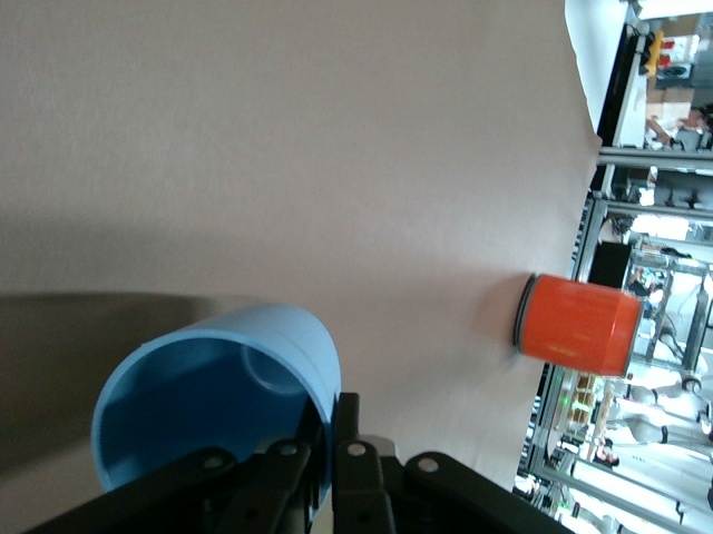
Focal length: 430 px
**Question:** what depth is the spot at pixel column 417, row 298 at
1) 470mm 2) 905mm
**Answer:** 1

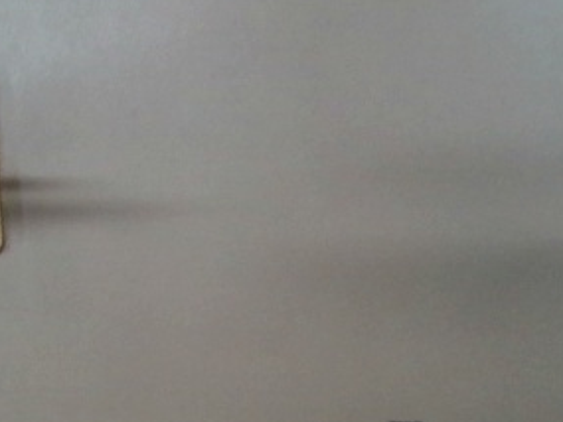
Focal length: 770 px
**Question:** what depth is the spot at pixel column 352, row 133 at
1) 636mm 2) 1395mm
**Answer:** 1

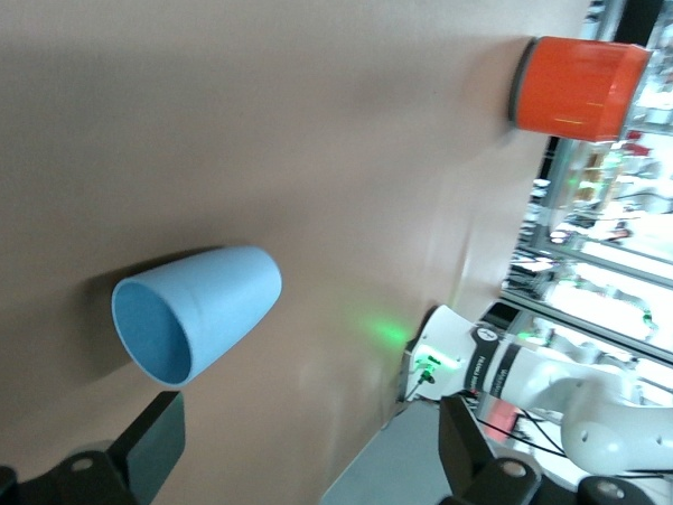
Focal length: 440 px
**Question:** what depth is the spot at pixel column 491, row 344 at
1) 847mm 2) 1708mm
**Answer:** 1

